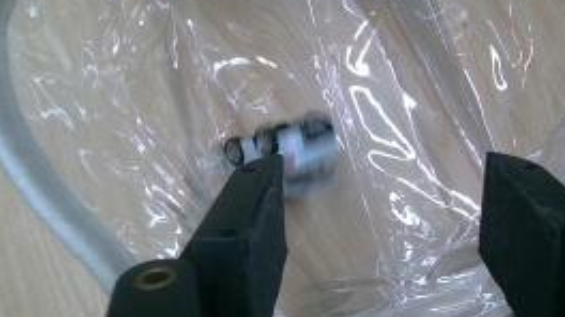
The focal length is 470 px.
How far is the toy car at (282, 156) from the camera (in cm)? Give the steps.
True size ~ 4.4 cm
Opposite edges: (274, 127), (295, 196)
Size in pixels = sqrt((295 - 274)**2 + (196 - 127)**2) = 72 px
Distance from the camera = focal length * true size / size in pixels = 470 * 4.4 / 72 = 28.7 cm
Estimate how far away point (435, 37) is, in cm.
33.3
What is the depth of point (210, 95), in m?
0.293
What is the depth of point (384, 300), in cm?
27.5
